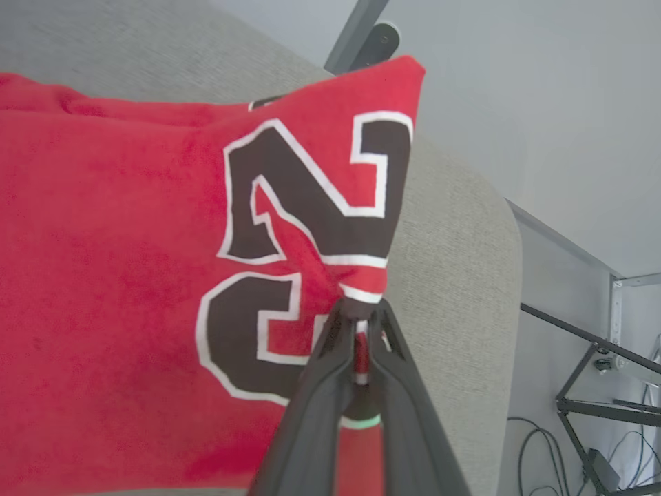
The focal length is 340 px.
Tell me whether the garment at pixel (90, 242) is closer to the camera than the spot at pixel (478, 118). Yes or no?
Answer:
yes
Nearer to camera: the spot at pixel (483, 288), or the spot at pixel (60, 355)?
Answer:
spot at pixel (60, 355)
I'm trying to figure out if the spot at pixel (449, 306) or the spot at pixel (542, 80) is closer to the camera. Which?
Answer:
spot at pixel (449, 306)
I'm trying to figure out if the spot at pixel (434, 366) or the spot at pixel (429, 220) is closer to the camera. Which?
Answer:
spot at pixel (434, 366)
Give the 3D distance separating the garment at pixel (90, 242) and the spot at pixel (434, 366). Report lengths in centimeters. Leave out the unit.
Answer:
22.6
